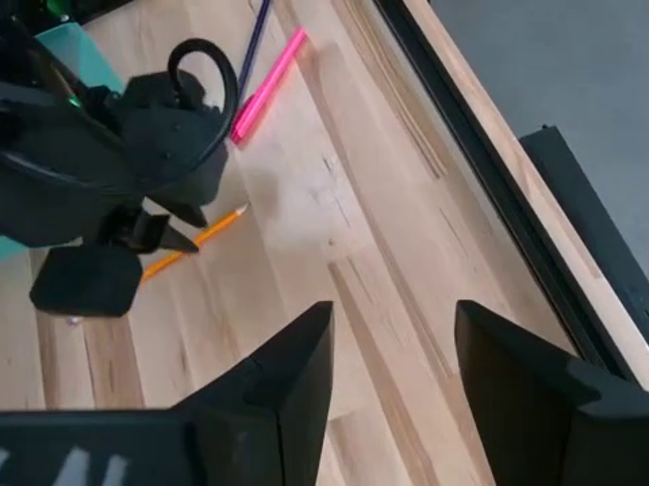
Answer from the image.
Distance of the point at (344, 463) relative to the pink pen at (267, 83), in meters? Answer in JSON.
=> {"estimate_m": 0.345}
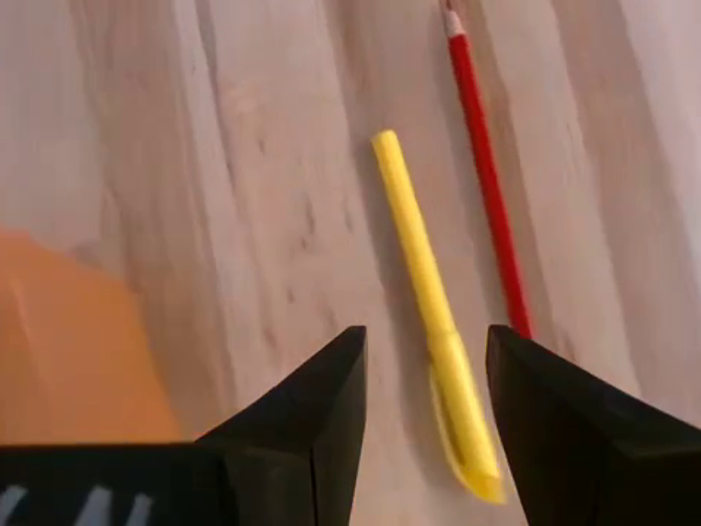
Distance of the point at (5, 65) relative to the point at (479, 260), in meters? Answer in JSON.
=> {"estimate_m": 0.186}
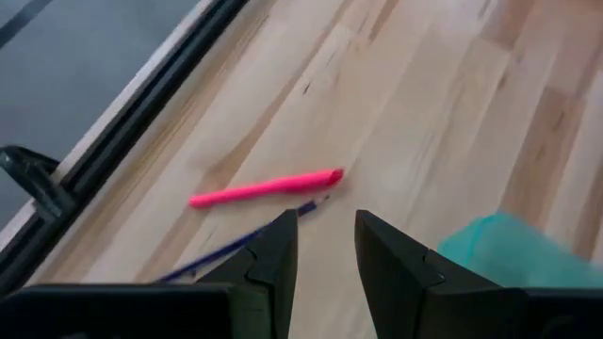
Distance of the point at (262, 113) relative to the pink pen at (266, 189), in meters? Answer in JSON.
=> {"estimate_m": 0.076}
